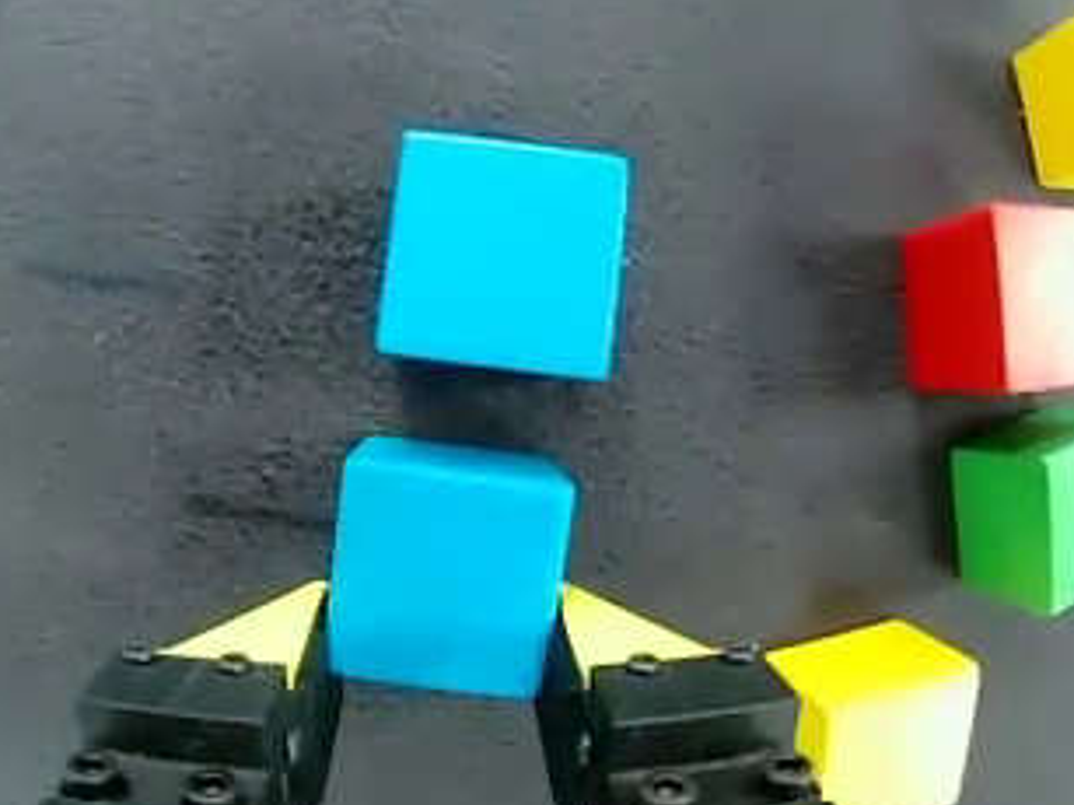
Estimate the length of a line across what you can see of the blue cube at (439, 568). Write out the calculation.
True size ≈ 3.0 cm
Endpoints: (334, 554), (560, 584)
Size in the image = √((560 − 334)² + (584 − 554)²) = 228 px
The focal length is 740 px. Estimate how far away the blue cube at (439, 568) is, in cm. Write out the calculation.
Depth = focal length × true size / size in the image = 740 × 3.0 / 228 = 9.7 cm
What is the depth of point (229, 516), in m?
0.126
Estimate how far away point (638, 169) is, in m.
0.126
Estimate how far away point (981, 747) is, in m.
0.112
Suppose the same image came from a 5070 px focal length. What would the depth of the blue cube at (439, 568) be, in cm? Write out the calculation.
Depth = focal length × true size / size in the image = 5070 × 3.0 / 228 = 66.7 cm
